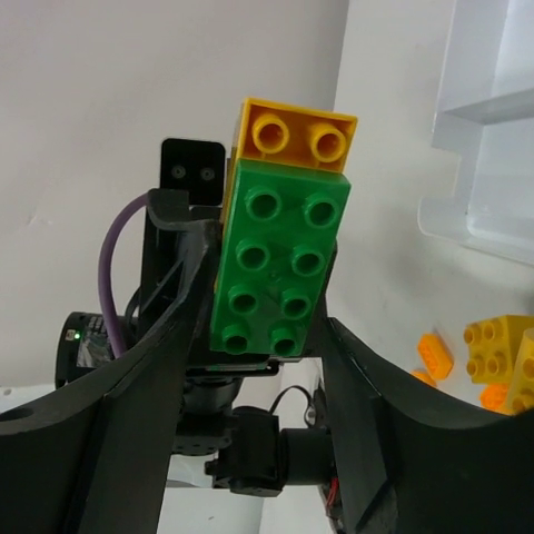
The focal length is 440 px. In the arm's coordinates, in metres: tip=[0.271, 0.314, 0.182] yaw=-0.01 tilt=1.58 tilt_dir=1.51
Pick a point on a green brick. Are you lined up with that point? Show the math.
Green brick: pixel (278, 255)
Going straight down, the gripper lands at: (526, 356)
Offset right in the picture ≈ 0.037 m (measured in the arm's xy plane; from this camera angle, the point appears left of the landing spot)
Offset up in the picture ≈ -0.003 m
Picture right, in the arm's axes = (cos(yaw), sin(yaw)) = (cos(-0.01), sin(-0.01)) = (1.000, -0.010)
Picture up, in the arm's axes = (-sin(yaw), cos(yaw)) = (0.010, 1.000)
Move = offset right × picture right + offset up × picture up = 0.037 × (1.000, -0.010) + (-0.003) × (0.010, 1.000) = (0.037, -0.003) m
New position = tip + move = (0.271, 0.314) + (0.037, -0.003) = (0.308, 0.311) m
Length of the move = √(0.037² + (-0.003)²) = 0.037 m
Lined up (within 0.02 m)? 0.037 ≥ 0.02, so no
